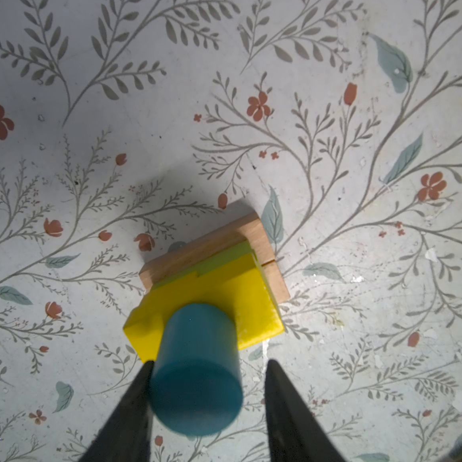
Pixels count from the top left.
[request] How wide is the blue cylinder, so I know how far to open the claw?
A) 3cm
B) 6cm
[reply] A
